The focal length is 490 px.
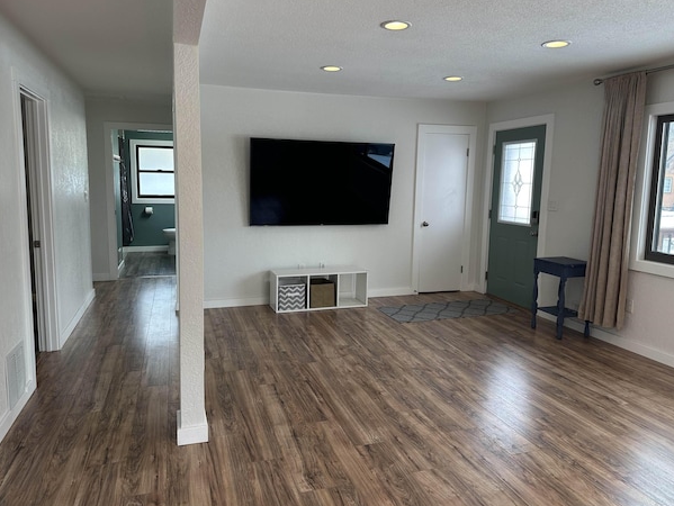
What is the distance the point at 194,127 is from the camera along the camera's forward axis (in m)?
2.45

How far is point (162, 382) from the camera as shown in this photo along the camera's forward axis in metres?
3.47

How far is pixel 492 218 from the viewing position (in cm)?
616

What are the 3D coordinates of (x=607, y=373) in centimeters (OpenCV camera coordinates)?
(206, 92, 378)

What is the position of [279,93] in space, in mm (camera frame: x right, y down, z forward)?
(-633, -1757, 5408)

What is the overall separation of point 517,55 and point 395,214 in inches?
104

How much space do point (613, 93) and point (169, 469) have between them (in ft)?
14.4

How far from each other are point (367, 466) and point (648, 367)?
2734 millimetres

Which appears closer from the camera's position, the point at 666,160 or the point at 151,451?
the point at 151,451

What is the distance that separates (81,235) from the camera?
5278mm

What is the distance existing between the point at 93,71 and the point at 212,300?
2567mm

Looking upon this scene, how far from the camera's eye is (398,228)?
20.1ft

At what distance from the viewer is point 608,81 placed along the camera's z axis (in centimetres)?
428

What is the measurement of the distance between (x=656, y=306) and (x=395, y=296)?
285 centimetres

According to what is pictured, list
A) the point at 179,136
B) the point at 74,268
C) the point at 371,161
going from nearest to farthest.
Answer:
the point at 179,136 → the point at 74,268 → the point at 371,161

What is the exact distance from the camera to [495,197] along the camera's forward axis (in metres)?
6.06

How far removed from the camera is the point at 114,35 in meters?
3.36

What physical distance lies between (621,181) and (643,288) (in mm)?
916

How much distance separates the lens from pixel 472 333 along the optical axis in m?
4.73

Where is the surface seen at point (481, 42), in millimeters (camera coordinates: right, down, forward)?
(1000, -1465, 3403)

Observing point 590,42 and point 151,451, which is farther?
point 590,42

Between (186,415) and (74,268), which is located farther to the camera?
(74,268)

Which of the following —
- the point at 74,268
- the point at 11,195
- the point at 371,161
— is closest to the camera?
the point at 11,195
